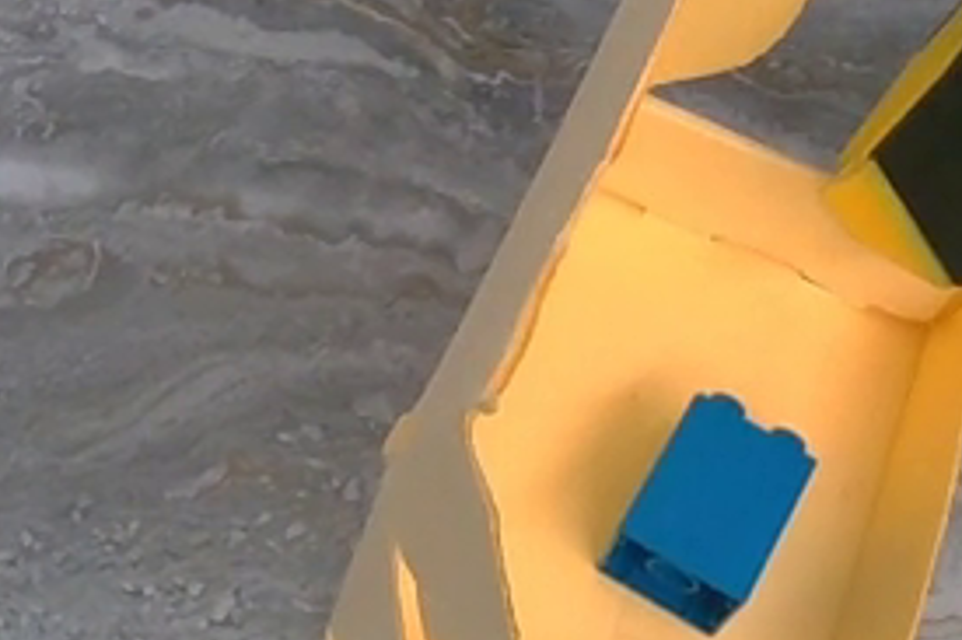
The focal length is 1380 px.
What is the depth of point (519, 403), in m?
0.33
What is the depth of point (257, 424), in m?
0.32
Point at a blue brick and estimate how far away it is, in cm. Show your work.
Pixel: (715, 505)
Edge pixels: (661, 603), (760, 426)
Span in pixels = √((760 − 661)² + (603 − 426)²) = 203 px
Actual span ≈ 4.6 cm
Distance = focal length × actual span / span in pixels = 1380 × 4.6 / 203 = 31.3 cm
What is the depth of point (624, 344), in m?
0.35
